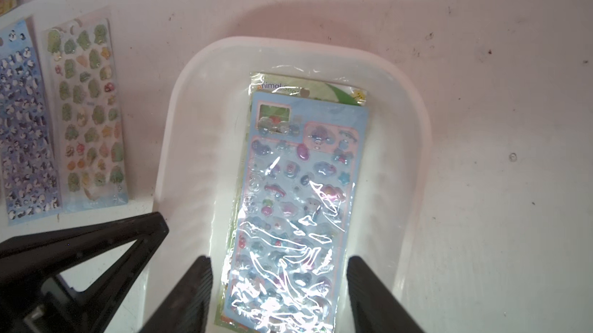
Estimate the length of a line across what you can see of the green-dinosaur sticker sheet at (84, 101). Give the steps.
True size ≈ 19.9 cm
Edge pixels: (76, 20), (96, 207)
Apparent size = sqrt((96 - 76)^2 + (207 - 20)^2) = 188 px
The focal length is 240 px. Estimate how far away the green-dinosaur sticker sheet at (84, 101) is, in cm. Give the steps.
Distance = focal length * true size / apparent size = 240 * 19.9 / 188 = 25.4 cm
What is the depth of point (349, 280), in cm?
9.3
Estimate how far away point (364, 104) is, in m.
0.203
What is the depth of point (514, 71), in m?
0.178
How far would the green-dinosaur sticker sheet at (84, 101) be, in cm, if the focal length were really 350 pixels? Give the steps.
Distance = focal length * true size / apparent size = 350 * 19.9 / 188 = 37.0 cm
